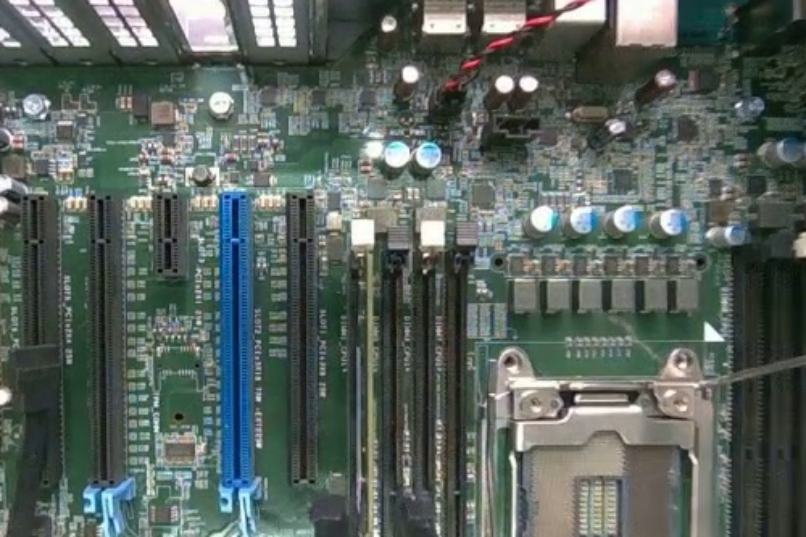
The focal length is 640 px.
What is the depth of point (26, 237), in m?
0.194
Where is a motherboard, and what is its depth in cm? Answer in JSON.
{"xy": [302, 284], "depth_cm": 20.0}
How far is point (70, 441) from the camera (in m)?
0.204
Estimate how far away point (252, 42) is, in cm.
18.9
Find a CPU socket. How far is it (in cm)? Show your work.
Position in the image: (602, 460)
Edge pixels: (498, 479), (714, 479)
Size in pixels = 714 - 498 = 216 px
Real size ≈ 7.2 cm
Depth = focal length * real size / size in pixels = 640 * 7.2 / 216 = 21.3 cm
